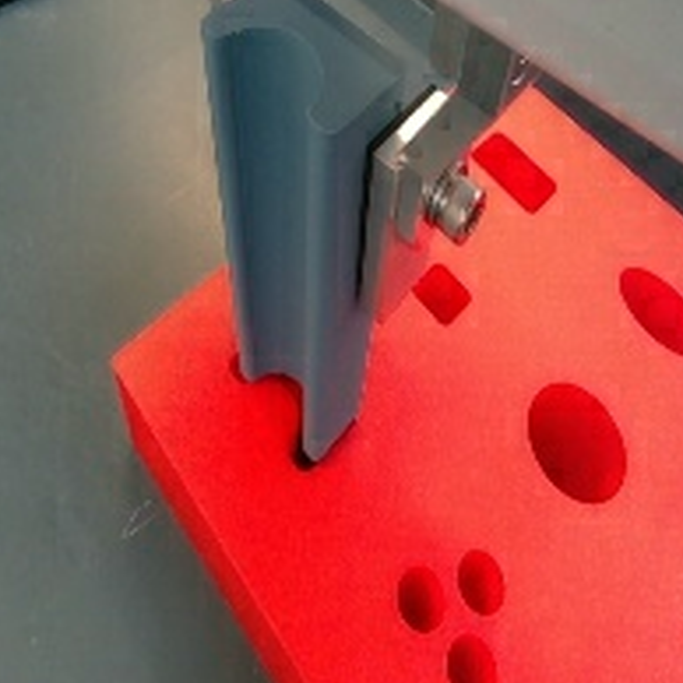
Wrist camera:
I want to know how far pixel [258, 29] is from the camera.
0.112 m

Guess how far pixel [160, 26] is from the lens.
0.338 m

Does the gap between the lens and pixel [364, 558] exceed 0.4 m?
no

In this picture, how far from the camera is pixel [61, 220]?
0.264 m

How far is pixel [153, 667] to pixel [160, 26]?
0.284 m

